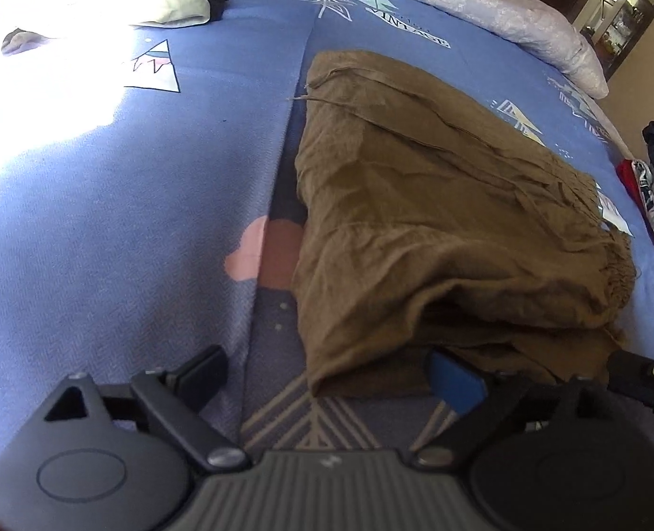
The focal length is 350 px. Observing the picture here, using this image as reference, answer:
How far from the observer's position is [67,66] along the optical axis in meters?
0.235

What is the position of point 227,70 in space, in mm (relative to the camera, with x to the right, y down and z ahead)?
(-92, -179, 281)

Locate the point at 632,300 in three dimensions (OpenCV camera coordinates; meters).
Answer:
(0.351, 0.039, 0.292)

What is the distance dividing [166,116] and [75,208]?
0.338 feet

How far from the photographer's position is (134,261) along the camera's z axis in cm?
16.4

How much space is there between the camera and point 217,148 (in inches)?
8.78

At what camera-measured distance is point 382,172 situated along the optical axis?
0.548 ft

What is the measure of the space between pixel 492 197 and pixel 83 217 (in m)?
0.237

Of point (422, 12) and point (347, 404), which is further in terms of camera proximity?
point (422, 12)

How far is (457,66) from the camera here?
46.3 cm

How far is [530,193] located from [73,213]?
0.287 meters

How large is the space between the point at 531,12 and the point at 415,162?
944mm

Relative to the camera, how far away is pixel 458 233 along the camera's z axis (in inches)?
5.99

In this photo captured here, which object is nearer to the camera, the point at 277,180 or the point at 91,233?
the point at 91,233

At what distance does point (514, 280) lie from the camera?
0.132 metres

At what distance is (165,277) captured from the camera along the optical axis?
165 mm

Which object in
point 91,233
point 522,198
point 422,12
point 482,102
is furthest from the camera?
point 422,12

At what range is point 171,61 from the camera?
0.888 feet

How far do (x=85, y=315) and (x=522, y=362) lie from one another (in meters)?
0.222

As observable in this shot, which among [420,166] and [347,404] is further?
[420,166]

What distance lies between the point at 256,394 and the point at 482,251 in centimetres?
11.3

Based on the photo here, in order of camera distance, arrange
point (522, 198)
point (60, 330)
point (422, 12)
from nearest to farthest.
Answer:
point (60, 330) < point (522, 198) < point (422, 12)

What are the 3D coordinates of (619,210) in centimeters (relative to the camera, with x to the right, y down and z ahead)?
(45.0, -8.7, 40.3)
